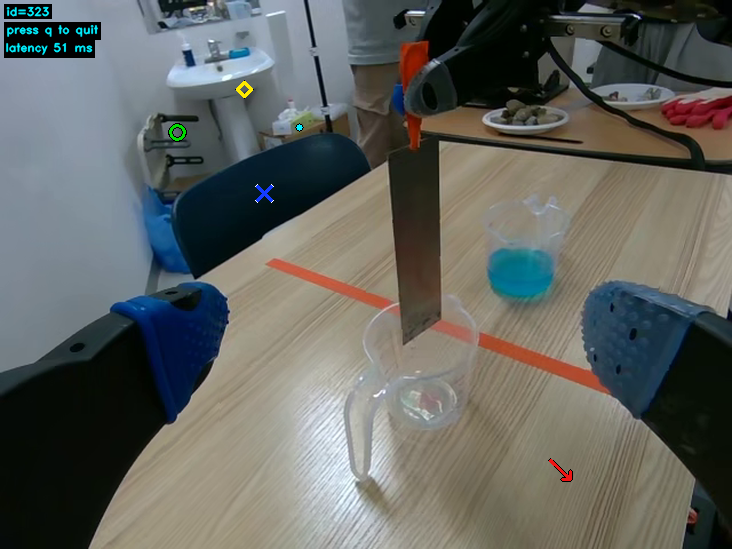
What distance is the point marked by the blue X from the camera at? I'd estimate 0.81 meters.
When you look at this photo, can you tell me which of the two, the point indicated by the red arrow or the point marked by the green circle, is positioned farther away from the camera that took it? The point marked by the green circle is more distant.
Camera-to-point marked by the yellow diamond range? Maybe 2.41 meters.
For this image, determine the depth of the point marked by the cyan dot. The camera is 2.36 meters from the point marked by the cyan dot.
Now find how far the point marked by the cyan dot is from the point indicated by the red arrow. Somewhere around 2.30 meters.
